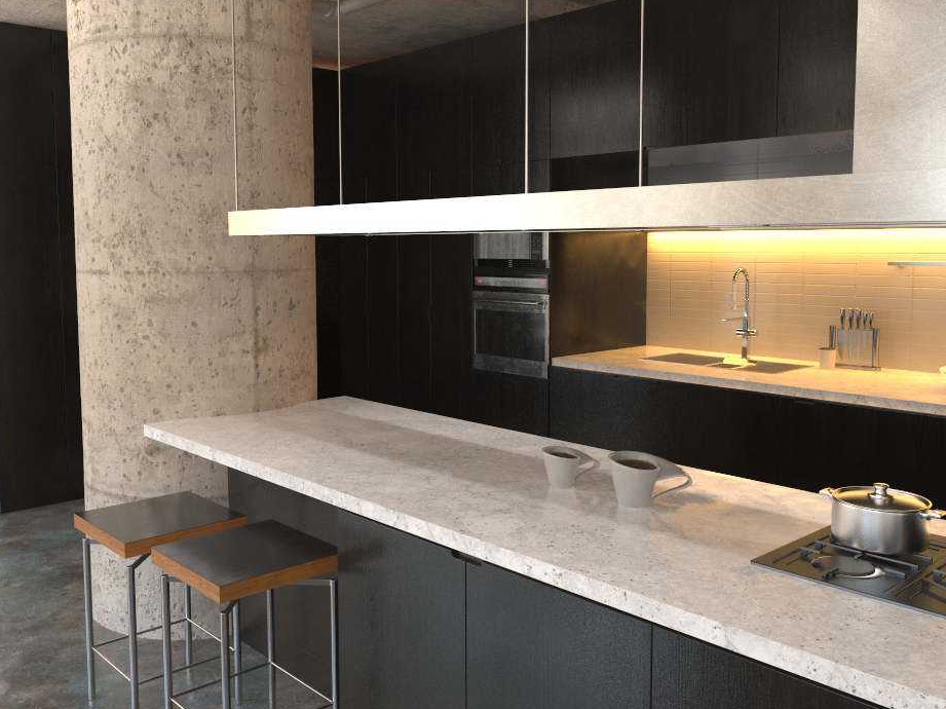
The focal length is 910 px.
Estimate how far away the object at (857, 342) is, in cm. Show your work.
Endpoints: (854, 308), (854, 368)
Physical size ≈ 33.5 cm
Apparent size = 368 - 308 = 60 px
Depth = focal length · physical size / apparent size = 910 · 33.5 / 60 = 508.1 cm
